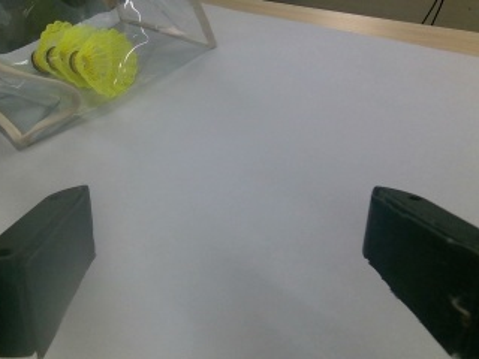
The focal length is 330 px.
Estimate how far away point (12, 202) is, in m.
0.25
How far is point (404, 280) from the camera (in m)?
0.08
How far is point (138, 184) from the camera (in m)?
0.24
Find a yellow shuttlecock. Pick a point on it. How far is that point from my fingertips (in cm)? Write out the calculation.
Where the fingertips would meet: at (224, 203), depth ≈ 11.2 cm
Yellow shuttlecock: at (105, 59), depth ≈ 31.6 cm
Forward = object depth − fingertip depth = 31.6 − 11.2 = 20.4 cm
Right of the fingertips ≈ -9.9 cm
Down from the fingertips ≈ -12.7 cm
Straight-line distance = √(forward² + right² + down²) = √(20.4² + (-9.9)² + (-12.7)²) = 26.0 cm
